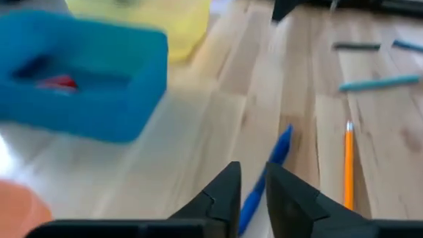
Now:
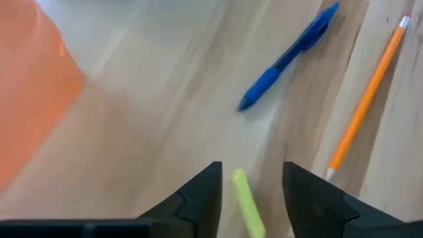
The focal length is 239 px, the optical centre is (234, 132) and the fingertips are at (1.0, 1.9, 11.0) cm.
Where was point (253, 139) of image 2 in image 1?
out of view
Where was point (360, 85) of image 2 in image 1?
[338, 185]
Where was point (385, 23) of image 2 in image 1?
[335, 131]
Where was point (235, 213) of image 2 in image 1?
out of view
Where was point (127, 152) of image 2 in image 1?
out of view
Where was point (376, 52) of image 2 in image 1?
[338, 153]
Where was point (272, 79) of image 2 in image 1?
[256, 202]
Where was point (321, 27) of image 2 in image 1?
[284, 147]
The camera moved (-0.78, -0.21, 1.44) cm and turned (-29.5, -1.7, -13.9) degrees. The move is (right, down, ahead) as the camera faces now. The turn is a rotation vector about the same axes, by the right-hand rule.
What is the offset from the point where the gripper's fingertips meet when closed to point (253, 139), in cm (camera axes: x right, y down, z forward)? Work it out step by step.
In image 1: out of view, so can't triangulate
Depth ≈ 18.9 cm
Right of the camera = (x - centre x) * depth / focal length = (253 - 234) * 18.9 / 239 = 1.5 cm
Down from the camera = (y - centre y) * depth / focal length = (139 - 132) * 18.9 / 239 = 0.6 cm
From the fingertips = (right, down, depth) - fingertips = (1.5, 0.6, 18.9) - (1.0, 1.9, 11.0) = (0.5, -1.3, 7.9) cm
Between the fingers? no
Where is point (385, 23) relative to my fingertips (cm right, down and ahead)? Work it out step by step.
In image 1: (335, 131)
Lens distortion: small, but the parallax is too slight for a reliable depth
Depth ≈ 23.5 cm
Right of the camera ≈ 15.0 cm
Down from the camera ≈ -10.8 cm
From the fingertips = (right, down, depth) - fingertips = (15.0, -10.8, 23.5) - (1.0, 1.9, 11.0) = (14.0, -12.7, 12.5) cm
Between the fingers? no
